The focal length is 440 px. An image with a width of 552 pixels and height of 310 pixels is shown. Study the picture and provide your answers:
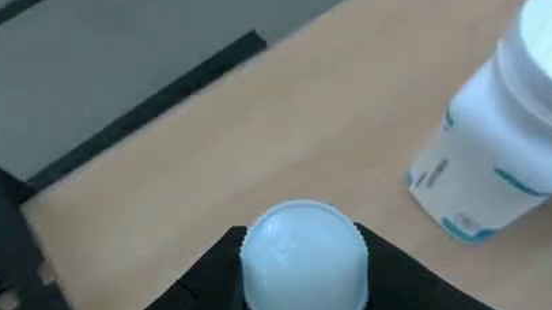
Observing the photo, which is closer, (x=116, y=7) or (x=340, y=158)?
(x=340, y=158)

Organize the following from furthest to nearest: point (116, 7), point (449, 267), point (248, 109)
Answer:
1. point (116, 7)
2. point (248, 109)
3. point (449, 267)

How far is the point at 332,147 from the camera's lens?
0.180 metres

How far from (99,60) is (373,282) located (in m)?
1.451

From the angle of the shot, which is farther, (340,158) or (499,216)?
(340,158)

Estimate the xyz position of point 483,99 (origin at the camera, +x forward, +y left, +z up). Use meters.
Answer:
(0.119, -0.054, 0.014)

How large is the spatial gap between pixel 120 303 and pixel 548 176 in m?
0.140

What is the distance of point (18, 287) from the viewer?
13.5 cm

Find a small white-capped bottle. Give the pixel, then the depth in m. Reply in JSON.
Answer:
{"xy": [305, 271], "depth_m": 0.084}

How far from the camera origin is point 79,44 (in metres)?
1.406

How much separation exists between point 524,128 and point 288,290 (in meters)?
0.073

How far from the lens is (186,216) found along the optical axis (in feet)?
0.555

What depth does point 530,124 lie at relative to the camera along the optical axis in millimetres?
111

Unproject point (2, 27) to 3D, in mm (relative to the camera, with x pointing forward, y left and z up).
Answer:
(1467, 945, 438)

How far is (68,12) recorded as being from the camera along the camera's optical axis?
57.80 inches

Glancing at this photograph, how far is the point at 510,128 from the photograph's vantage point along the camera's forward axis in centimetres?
11.5

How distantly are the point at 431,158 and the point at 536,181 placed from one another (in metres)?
0.035

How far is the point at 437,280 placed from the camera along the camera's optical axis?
76 millimetres
